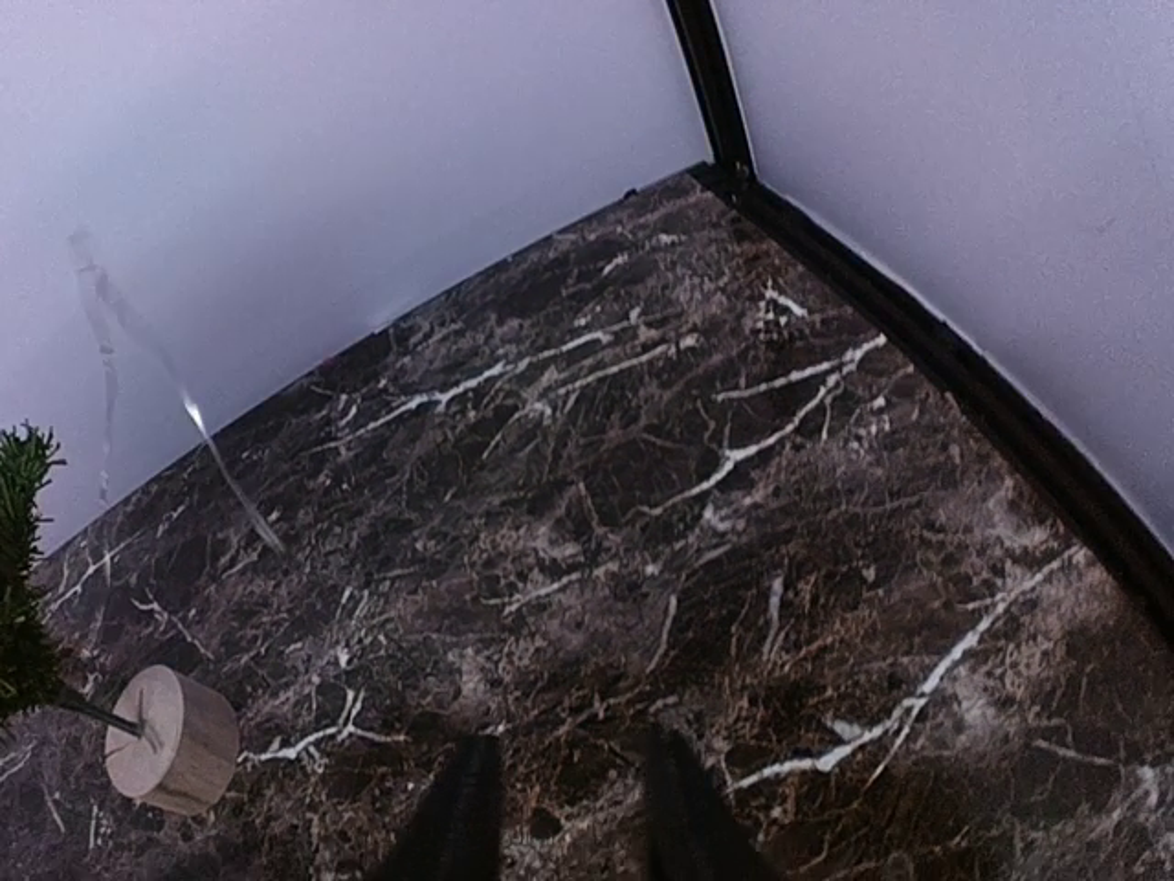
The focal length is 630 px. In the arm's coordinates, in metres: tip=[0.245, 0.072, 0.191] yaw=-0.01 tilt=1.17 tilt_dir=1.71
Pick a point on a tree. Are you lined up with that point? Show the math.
Tree: pixel (30, 454)
Spot straight below the gripper: (723, 830)
Error right in the picture ≈ -0.279 m
Error up in the picture ≈ 0.124 m
Picture right, in the arm's axes = (cos(yaw), sin(yaw)) = (cos(-0.01), sin(-0.01)) = (1.000, -0.010)
Picture up, in the arm's axes = (-sin(yaw), cos(yaw)) = (0.010, 1.000)
Move = error right * picture right + error up * picture up = -0.279 * (1.000, -0.010) + 0.124 * (0.010, 1.000) = (-0.278, 0.127) m
New position = tip + move = (0.245, 0.072) + (-0.278, 0.127) = (-0.033, 0.199) m
Length of the move = sqrt((-0.278)^2 + 0.127^2) = 0.306 m
Lined up (within 0.02 m)? 0.306 >= 0.02, so no
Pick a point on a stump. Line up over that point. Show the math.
Stump: pixel (177, 769)
Spot straight below the gripper: (723, 830)
Error right in the picture ≈ -0.307 m
Error up in the picture ≈ 0.016 m
Picture right, in the arm's axes = (cos(yaw), sin(yaw)) = (cos(-0.01), sin(-0.01)) = (1.000, -0.010)
Picture up, in the arm's axes = (-sin(yaw), cos(yaw)) = (0.010, 1.000)
Move = error right * picture right + error up * picture up = -0.307 * (1.000, -0.010) + 0.016 * (0.010, 1.000) = (-0.307, 0.019) m
New position = tip + move = (0.245, 0.072) + (-0.307, 0.019) = (-0.062, 0.091) m
Length of the move = sqrt((-0.307)^2 + 0.019^2) = 0.308 m
Lined up already (within 0.02 m)? 0.308 >= 0.02, so no
